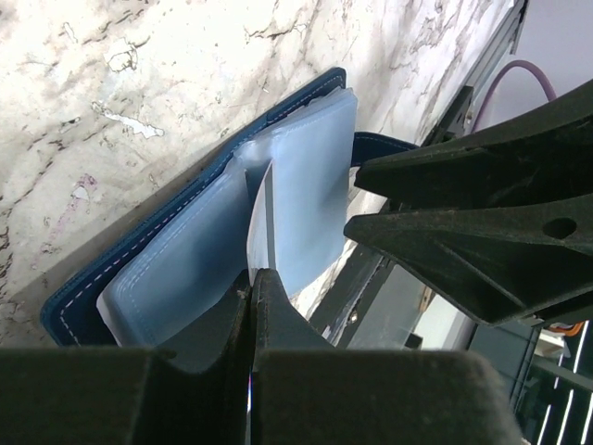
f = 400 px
Given pixel (x=412, y=99) and pixel (x=296, y=35), the farther one from the lens is pixel (x=412, y=99).
The z-distance from the camera to pixel (x=76, y=55) is 86 millimeters.
Measured from the camera, pixel (x=315, y=208) is 193 millimeters away.
Pixel (x=558, y=108) is at a depth of 168 millimeters.
Relative to the camera, pixel (x=359, y=256) sits at a depth of 326 millimeters.
Pixel (x=296, y=35) lies at a distance from pixel (x=93, y=199) of about 98 millimeters.
